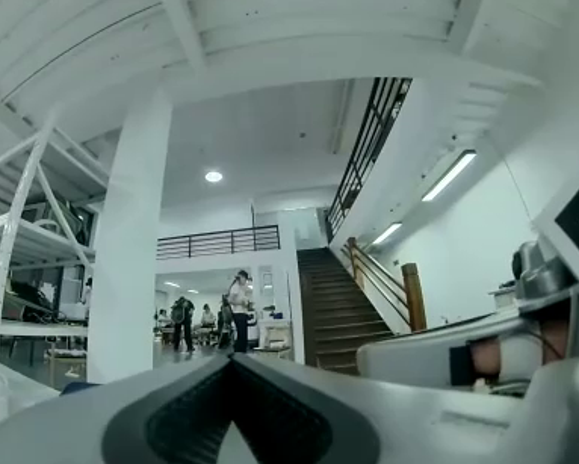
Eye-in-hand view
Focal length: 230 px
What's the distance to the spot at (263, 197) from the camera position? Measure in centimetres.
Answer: Maybe 734.9 cm.
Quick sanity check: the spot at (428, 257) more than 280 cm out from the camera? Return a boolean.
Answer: True
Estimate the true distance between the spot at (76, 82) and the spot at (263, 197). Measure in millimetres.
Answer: Roughly 6258 mm.
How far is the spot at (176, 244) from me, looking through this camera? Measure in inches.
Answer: Depth: 248.6 in.
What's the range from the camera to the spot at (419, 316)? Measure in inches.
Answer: Roughly 104.8 in.
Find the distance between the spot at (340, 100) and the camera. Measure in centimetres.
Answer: Around 541.4 cm.
